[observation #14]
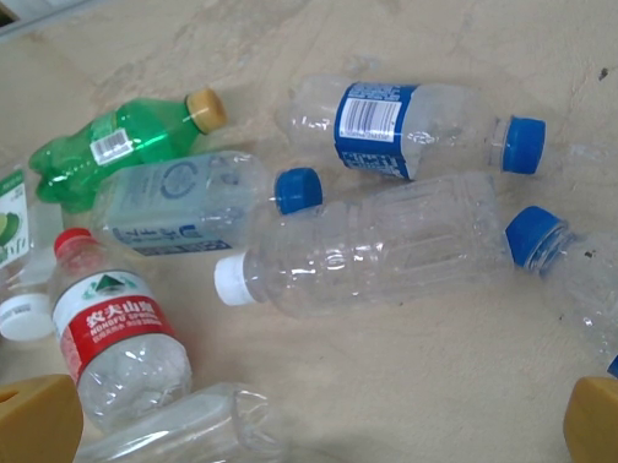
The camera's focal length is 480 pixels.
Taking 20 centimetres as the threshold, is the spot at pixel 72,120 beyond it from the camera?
yes

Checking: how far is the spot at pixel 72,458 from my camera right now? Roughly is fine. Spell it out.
nine centimetres

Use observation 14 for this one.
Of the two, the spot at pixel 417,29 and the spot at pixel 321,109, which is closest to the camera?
the spot at pixel 321,109

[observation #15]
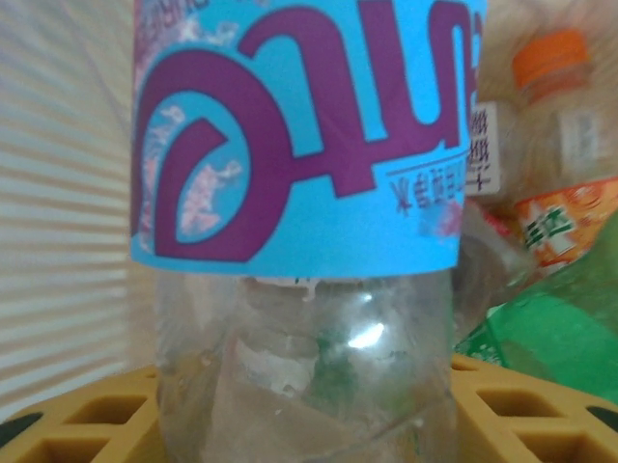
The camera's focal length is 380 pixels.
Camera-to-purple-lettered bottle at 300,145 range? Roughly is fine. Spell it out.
five centimetres

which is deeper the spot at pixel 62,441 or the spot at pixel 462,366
the spot at pixel 462,366

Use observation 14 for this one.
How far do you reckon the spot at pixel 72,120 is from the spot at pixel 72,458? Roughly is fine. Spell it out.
forty-six centimetres

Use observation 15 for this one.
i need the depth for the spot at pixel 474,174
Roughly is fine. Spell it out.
twenty-three centimetres

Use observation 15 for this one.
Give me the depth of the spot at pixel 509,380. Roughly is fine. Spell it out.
seven centimetres

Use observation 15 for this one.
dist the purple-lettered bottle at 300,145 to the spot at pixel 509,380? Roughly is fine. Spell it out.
six centimetres

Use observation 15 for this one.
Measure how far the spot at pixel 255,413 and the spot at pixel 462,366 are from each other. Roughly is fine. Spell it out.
five centimetres

